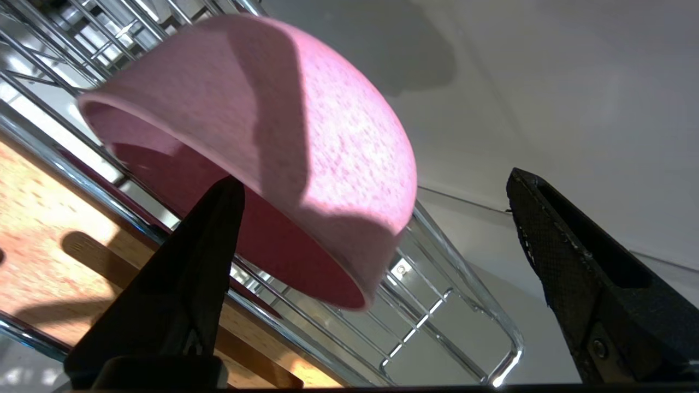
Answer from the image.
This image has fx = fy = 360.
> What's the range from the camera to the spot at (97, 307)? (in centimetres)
12.2 centimetres
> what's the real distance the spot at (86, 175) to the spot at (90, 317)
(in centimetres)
5.0 centimetres
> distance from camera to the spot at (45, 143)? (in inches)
4.3 inches
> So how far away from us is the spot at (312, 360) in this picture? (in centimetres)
15.9 centimetres
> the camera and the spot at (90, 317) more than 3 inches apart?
yes
